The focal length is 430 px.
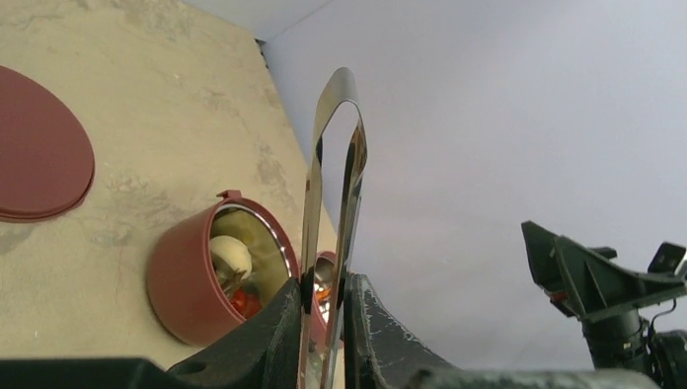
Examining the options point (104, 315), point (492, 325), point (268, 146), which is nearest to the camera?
point (104, 315)

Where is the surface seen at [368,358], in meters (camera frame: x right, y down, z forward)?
(0.005, 0.030, 0.077)

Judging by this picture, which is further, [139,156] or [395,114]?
[395,114]

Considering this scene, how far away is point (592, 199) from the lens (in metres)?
0.74

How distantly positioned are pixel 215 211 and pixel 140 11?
35.4 cm

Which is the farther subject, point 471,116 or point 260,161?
point 471,116

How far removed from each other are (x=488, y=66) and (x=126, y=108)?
603 millimetres

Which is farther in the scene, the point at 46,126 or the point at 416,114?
the point at 416,114

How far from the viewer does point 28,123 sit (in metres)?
0.37

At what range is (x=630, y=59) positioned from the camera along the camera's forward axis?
27.38 inches

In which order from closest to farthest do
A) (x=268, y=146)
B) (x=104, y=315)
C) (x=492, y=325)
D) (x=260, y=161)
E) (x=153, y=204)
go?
(x=104, y=315), (x=153, y=204), (x=260, y=161), (x=268, y=146), (x=492, y=325)

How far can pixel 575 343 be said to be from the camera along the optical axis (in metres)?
0.77

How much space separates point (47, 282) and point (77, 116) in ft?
0.58

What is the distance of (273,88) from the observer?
864mm

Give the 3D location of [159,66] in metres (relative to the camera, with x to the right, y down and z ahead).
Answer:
(-0.246, -0.170, 0.576)

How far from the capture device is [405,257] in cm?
87.7

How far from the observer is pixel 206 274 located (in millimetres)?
374

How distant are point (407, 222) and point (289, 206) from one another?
0.26 m

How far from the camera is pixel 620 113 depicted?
0.71 meters

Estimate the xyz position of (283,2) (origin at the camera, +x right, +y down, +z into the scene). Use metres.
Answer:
(-0.113, -0.363, 0.819)

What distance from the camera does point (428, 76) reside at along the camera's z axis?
0.82 metres

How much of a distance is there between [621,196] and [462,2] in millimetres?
447

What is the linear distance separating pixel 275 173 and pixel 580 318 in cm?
50.5
